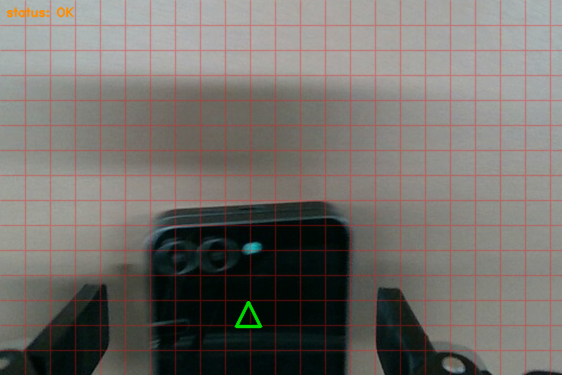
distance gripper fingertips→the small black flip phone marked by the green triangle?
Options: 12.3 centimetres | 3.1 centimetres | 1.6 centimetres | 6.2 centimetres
1.6 centimetres

